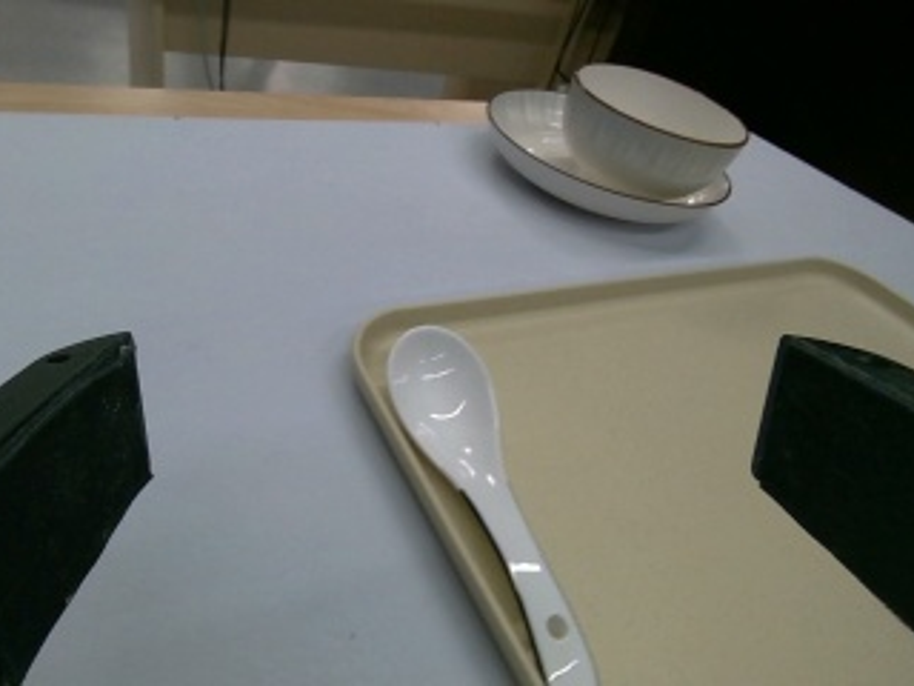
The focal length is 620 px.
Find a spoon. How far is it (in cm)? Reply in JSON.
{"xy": [441, 393], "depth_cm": 24.8}
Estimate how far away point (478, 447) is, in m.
0.230
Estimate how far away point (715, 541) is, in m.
0.227
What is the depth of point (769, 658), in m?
0.197
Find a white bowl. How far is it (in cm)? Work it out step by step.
Location: (655, 135)
Edges: (569, 103), (725, 166)
Size in the image = √((725 − 569)² + (166 − 103)²) = 168 px
Real size ≈ 10.3 cm
Depth = focal length × real size ÷ size in the image = 620 × 10.3 ÷ 168 = 38.0 cm
